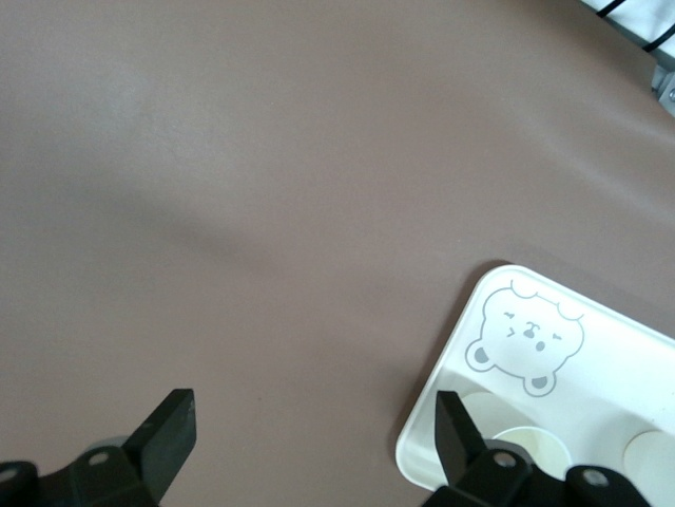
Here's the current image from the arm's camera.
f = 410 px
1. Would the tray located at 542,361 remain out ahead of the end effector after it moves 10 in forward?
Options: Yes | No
No
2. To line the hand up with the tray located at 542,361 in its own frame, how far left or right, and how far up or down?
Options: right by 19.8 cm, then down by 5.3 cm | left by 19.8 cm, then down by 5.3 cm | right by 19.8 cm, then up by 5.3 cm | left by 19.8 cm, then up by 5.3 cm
right by 19.8 cm, then down by 5.3 cm
